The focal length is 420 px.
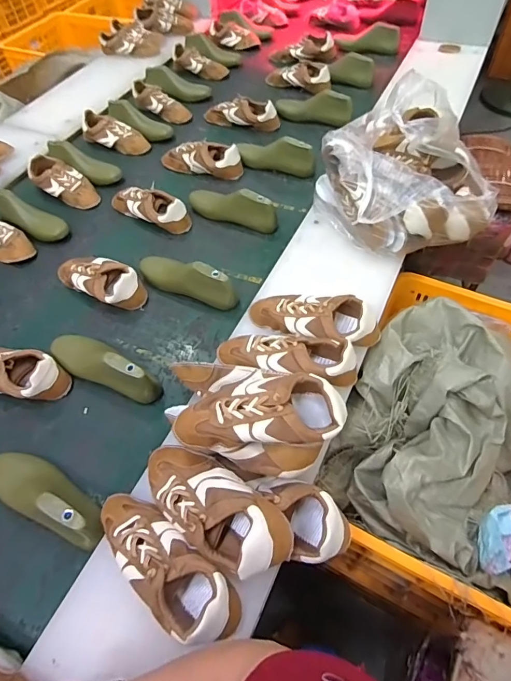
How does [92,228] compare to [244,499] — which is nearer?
[244,499]

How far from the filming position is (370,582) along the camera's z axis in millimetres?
961

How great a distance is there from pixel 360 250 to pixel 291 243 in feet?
0.503

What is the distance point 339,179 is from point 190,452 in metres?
0.605

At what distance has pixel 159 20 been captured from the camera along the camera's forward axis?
1.629 meters

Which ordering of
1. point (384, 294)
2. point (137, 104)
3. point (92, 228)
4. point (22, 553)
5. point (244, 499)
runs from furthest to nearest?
1. point (137, 104)
2. point (92, 228)
3. point (384, 294)
4. point (22, 553)
5. point (244, 499)

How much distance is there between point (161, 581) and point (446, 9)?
184.2 cm

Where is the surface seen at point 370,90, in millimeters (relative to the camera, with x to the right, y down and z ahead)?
(406, -878, 1464)

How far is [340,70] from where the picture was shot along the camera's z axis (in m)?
1.370

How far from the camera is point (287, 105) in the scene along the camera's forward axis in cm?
129.7

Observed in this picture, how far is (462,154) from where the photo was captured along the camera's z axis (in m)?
0.826

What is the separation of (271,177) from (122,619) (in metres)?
1.045

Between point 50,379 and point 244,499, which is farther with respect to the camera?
point 50,379

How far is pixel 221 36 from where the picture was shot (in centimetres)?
167.3

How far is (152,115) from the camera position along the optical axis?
4.529ft

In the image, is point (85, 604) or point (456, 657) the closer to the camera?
point (85, 604)

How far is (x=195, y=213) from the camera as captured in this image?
3.531 ft

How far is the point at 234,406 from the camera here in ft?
1.855

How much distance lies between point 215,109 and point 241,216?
531 mm

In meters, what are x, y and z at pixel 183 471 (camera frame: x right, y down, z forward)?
(-0.104, 0.190, 0.603)

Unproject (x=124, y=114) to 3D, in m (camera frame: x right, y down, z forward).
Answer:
(-0.401, -0.692, 1.277)

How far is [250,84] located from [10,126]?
82.5 cm

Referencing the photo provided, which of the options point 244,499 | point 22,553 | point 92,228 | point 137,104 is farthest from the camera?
point 137,104
